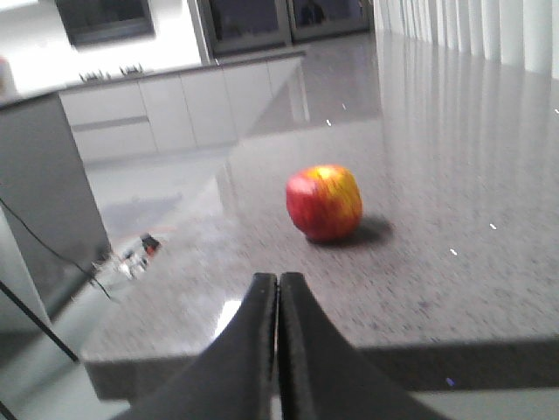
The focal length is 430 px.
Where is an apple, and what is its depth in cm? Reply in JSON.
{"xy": [325, 205], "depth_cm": 37.7}
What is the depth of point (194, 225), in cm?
50.1
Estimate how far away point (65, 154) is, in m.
2.15
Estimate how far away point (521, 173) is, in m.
0.48
